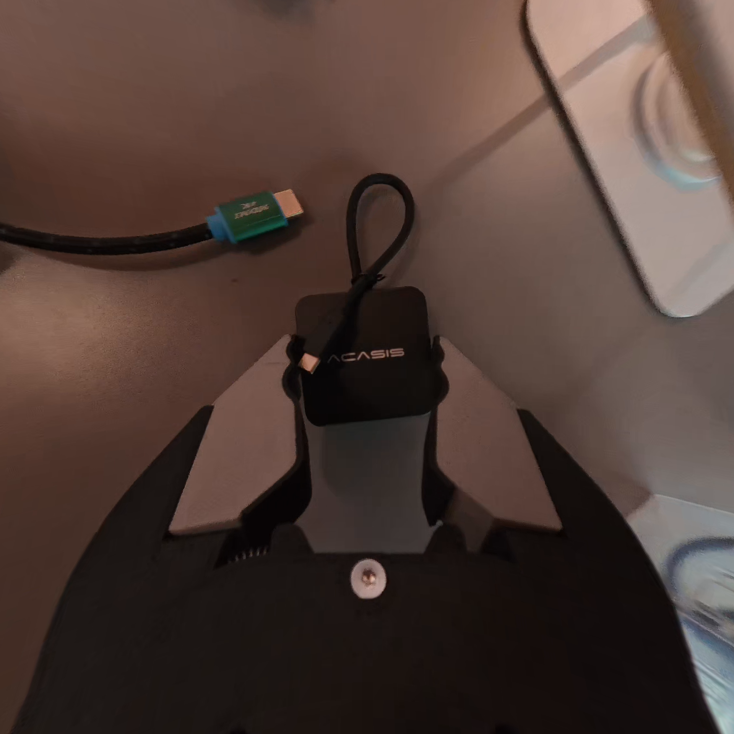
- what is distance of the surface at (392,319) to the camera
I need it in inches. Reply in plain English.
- Along the camera's viewing axis, the surface at (392,319) is 5.6 inches out.
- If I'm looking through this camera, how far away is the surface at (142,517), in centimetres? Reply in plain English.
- Relative to the camera, the surface at (142,517) sits at a depth of 6.2 centimetres.
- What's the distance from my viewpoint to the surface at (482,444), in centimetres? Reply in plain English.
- The camera is separated from the surface at (482,444) by 8.0 centimetres.
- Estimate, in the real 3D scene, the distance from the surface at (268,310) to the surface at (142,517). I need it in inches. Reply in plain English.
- The straight-line distance between the surface at (268,310) and the surface at (142,517) is 4.2 inches.
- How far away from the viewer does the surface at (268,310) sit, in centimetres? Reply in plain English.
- Measured from the camera, the surface at (268,310) is 15.2 centimetres away.
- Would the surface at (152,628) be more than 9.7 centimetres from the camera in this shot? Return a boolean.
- false
